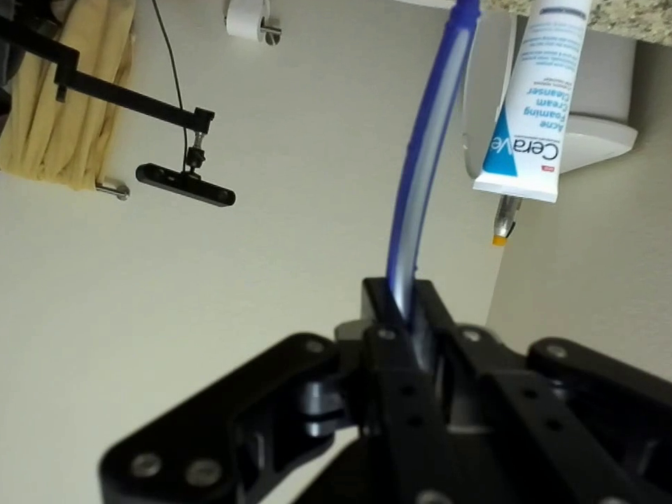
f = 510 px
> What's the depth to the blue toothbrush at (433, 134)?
about 0.5 ft
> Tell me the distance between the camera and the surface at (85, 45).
about 5.3 ft
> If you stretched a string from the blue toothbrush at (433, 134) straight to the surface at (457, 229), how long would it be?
about 5.1 ft
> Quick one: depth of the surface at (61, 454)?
about 5.5 ft
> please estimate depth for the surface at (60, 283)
about 5.5 ft
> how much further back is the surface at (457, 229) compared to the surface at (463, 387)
about 5.0 ft
